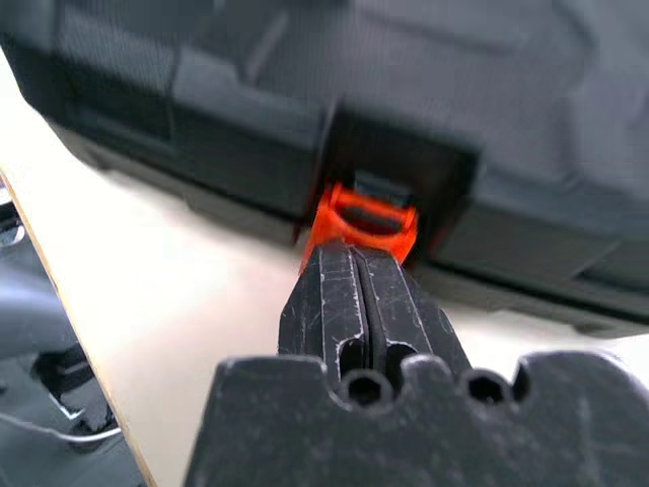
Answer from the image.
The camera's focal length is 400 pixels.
[INFO] camera-to-surface at (479,437) distance: 1.7 in
[INFO] camera-to-surface at (205,446) distance: 1.7 in
[INFO] camera-to-surface at (94,146) distance: 4.9 in
[INFO] camera-to-surface at (89,134) distance: 4.6 in
[INFO] camera-to-surface at (417,294) distance: 2.8 in
